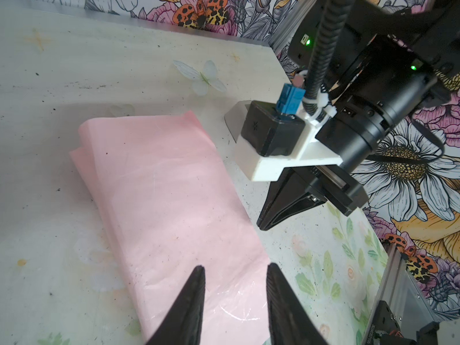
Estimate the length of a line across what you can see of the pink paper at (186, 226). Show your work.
Real size ≈ 13.8 cm
Edges: (116, 255), (242, 205)
Apparent size = √((242 − 116)² + (255 − 205)²) = 136 px
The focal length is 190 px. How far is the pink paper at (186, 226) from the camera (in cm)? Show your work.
Distance from the camera = focal length × real size ÷ apparent size = 190 × 13.8 ÷ 136 = 19.3 cm
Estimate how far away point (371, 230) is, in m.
0.564
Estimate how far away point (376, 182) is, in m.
0.599
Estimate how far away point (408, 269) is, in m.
0.600
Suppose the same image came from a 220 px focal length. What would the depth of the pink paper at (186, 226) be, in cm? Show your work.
Distance from the camera = focal length × real size ÷ apparent size = 220 × 13.8 ÷ 136 = 22.3 cm
